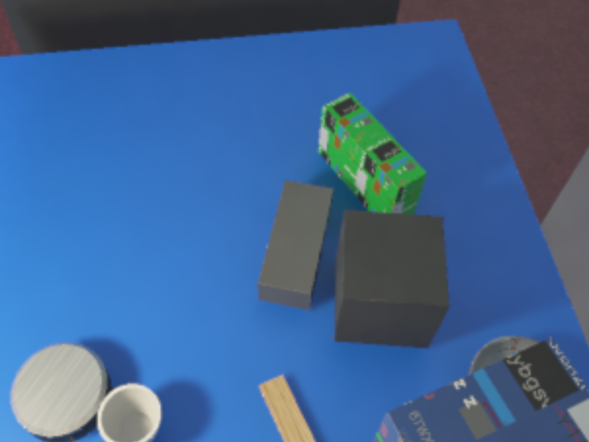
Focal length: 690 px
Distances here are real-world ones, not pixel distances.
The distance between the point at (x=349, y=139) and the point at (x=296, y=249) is 12.9cm.
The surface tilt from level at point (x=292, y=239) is 0°.
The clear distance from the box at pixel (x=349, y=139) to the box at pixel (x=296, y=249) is 3.2cm.
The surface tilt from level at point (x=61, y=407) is 0°.
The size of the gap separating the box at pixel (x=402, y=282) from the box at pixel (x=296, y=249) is 1.6cm.
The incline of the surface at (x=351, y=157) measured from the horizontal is 90°.
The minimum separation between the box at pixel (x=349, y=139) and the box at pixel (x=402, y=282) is 3.8cm.
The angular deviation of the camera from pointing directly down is 32°.
